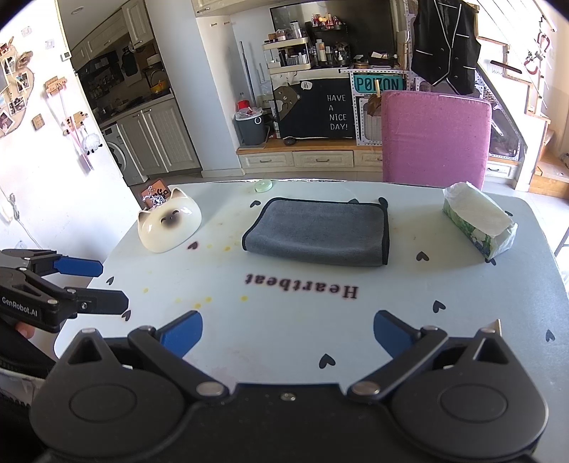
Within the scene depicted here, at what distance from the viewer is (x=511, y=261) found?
1.368ft

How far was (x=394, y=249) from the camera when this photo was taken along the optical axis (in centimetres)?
51.1

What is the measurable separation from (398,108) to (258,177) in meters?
1.332

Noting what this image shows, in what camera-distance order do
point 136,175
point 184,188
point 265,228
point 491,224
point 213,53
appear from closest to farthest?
point 491,224
point 265,228
point 184,188
point 213,53
point 136,175

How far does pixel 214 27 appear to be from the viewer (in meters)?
1.518

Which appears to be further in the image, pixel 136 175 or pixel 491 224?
pixel 136 175

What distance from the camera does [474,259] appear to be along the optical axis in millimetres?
449

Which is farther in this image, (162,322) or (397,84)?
(397,84)

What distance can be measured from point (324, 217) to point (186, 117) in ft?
6.662

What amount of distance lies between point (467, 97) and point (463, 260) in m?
1.449

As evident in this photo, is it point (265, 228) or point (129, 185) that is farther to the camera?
point (129, 185)

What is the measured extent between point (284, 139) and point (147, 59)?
1531 mm

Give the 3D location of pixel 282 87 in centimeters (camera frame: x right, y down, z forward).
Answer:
(-6.0, -120.9, 175.6)

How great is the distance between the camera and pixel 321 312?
44.5cm

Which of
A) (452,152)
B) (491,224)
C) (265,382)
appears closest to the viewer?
(265,382)

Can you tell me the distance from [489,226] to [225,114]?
209.2 centimetres

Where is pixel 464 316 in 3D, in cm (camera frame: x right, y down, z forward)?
(30.3, 12.0, 37.6)

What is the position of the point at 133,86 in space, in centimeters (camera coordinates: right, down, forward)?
(-181.6, -185.1, 224.5)

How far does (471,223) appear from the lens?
1.443 feet

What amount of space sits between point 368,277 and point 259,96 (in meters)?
2.300

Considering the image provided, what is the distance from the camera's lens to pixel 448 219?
1.766ft

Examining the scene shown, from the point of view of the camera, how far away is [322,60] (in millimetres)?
1534

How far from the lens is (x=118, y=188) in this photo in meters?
1.162
